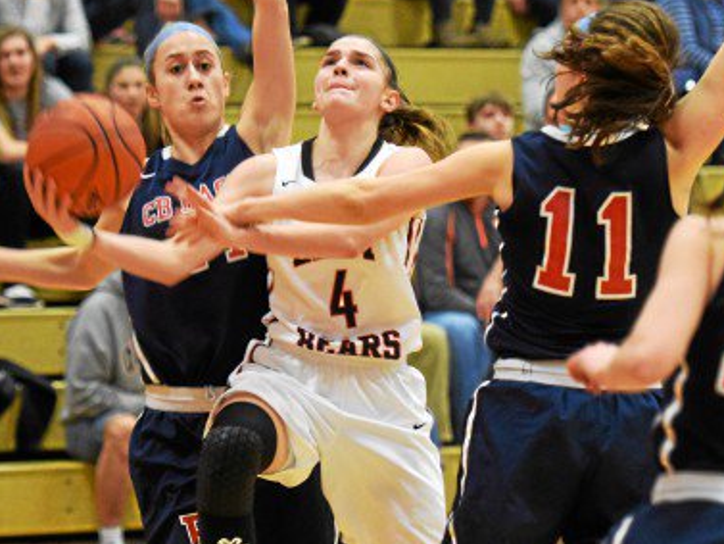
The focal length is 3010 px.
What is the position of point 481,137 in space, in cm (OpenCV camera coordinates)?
(57, -64, 1432)

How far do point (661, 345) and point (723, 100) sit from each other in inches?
74.3

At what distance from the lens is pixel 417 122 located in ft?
27.9

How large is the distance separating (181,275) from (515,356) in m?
0.90

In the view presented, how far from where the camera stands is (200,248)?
7.32 metres

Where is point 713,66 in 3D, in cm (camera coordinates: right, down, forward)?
(82, -48, 701)

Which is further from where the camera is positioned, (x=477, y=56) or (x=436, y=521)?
(x=477, y=56)

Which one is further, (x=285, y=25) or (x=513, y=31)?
(x=513, y=31)

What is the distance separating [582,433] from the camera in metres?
6.74

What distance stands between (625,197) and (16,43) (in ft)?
25.6

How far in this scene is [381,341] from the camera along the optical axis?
315 inches

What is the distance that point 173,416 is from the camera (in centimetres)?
825

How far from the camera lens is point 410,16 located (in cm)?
1792

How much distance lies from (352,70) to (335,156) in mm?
249

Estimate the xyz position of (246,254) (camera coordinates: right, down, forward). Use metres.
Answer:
(-0.32, -0.05, 8.25)

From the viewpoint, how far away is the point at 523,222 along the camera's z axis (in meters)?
6.75

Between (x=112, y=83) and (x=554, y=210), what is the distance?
7.52 metres

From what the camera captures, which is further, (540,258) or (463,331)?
(463,331)

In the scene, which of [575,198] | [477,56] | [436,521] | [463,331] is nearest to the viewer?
[575,198]

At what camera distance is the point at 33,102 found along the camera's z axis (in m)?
14.3

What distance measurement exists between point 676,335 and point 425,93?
39.4ft

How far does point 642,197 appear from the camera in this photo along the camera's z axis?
6.78m

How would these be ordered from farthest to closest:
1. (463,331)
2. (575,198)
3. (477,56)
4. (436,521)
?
(477,56), (463,331), (436,521), (575,198)
